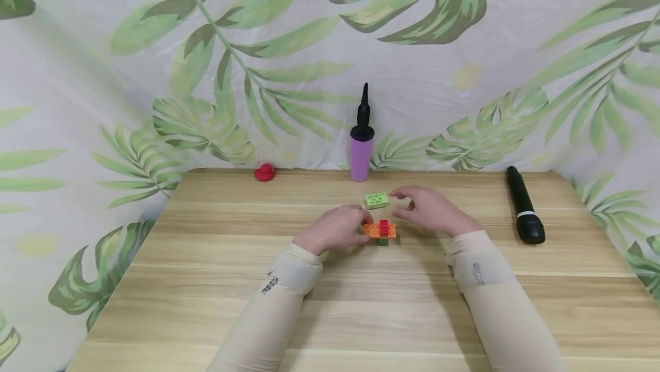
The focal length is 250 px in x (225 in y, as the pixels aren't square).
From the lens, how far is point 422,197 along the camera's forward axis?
44.7 centimetres

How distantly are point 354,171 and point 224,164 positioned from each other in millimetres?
352

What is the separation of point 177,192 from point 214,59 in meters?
0.404

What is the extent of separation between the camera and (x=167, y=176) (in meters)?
0.642

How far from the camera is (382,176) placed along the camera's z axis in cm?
65.8

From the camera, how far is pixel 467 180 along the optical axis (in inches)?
25.64

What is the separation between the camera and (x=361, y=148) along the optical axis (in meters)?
0.556

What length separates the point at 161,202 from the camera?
2.009 feet

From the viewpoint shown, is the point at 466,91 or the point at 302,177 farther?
the point at 302,177

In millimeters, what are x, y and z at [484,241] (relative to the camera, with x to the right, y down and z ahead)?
(221, 94, 389)

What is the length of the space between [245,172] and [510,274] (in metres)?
0.617

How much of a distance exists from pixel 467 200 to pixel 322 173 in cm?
37.4

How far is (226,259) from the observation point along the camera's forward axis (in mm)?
518

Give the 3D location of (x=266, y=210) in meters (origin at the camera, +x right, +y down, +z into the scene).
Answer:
(-0.173, 0.061, 0.574)

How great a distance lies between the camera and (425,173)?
2.198ft

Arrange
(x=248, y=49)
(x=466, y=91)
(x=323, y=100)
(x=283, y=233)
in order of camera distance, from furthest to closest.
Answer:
(x=283, y=233)
(x=323, y=100)
(x=466, y=91)
(x=248, y=49)

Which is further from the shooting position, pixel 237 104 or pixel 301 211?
pixel 301 211

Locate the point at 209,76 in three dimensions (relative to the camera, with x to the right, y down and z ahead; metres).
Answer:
(-0.208, -0.192, 0.393)

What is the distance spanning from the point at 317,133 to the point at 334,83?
140 mm

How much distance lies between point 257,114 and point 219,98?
0.069 metres

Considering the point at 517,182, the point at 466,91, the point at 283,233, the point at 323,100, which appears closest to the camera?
the point at 466,91

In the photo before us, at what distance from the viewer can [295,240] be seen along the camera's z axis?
0.406 metres

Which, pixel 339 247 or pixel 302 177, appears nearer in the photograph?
pixel 339 247
